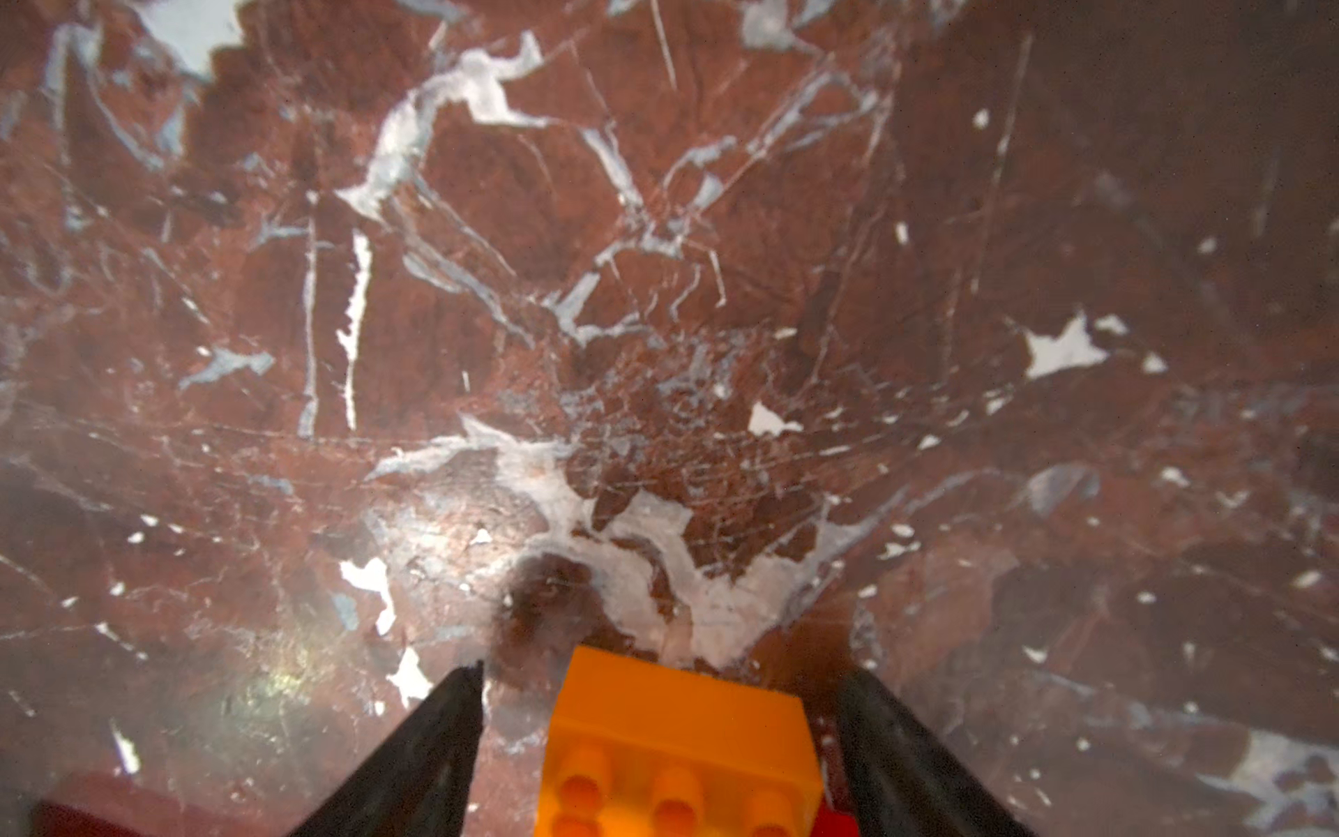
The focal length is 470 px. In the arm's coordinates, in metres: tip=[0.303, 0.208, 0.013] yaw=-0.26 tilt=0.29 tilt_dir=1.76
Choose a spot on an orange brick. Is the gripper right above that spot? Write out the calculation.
Orange brick: pixel (681, 732)
Spot straight below the gripper: (645, 691)
Offset right in the image ≈ 0.007 m
Offset up in the image ≈ 0.000 m
Image right, in the arm's axes = (cos(yaw), sin(yaw)) = (cos(-0.26), sin(-0.26)) = (0.966, -0.257)
Image up, in the arm's axes = (-sin(yaw), cos(yaw)) = (0.257, 0.966)
Move = offset right × image right + offset up × image up = 0.007 × (0.966, -0.257) + 0.000 × (0.257, 0.966) = (0.007, -0.002) m
Target = tip + move = (0.303, 0.208) + (0.007, -0.002) = (0.310, 0.206) m
Length of the move = √(0.007² + (-0.002)²) = 0.007 m
Lined up (within 0.02 m)? 0.007 < 0.02, so yes
